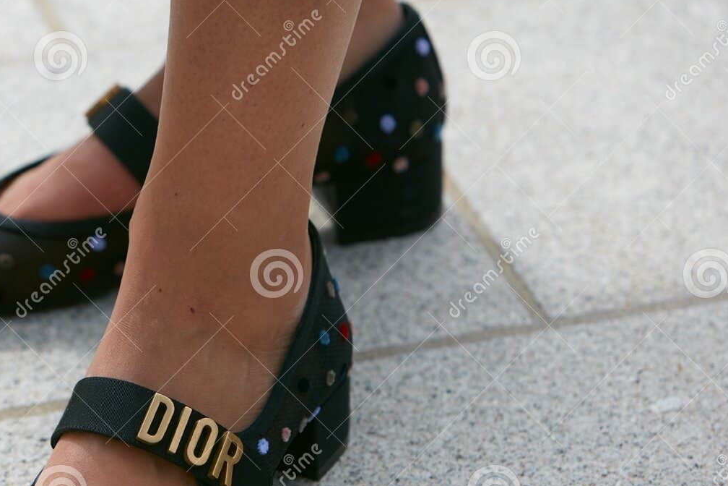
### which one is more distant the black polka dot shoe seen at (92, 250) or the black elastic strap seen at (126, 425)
Looks like the black polka dot shoe.

